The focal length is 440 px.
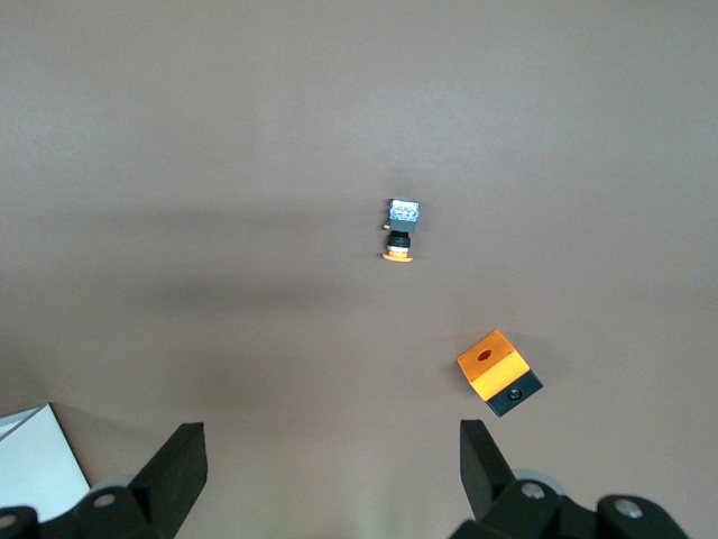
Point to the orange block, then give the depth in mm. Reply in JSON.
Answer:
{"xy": [496, 371], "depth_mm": 536}

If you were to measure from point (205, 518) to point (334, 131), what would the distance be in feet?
1.994

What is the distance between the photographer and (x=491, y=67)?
0.521m

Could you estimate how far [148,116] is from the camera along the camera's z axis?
52.9cm

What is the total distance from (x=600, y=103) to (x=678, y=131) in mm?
108

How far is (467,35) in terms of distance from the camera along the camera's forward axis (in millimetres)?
512

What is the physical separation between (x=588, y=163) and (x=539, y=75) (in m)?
0.127

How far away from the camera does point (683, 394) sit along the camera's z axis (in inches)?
24.71

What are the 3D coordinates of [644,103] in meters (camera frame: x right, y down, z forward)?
(0.351, -0.208, 0.533)

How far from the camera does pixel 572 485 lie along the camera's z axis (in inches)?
26.10

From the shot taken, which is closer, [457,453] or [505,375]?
[505,375]

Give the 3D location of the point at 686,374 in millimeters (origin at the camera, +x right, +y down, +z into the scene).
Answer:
(467, 149, 620)

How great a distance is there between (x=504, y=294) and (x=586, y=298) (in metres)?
0.114

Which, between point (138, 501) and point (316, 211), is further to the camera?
point (316, 211)

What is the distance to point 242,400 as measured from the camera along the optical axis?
62.0cm

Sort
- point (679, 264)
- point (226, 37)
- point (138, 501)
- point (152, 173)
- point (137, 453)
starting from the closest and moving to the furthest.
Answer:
point (138, 501) → point (226, 37) → point (152, 173) → point (679, 264) → point (137, 453)

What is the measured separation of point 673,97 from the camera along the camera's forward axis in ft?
1.745

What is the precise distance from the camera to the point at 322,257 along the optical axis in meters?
0.574
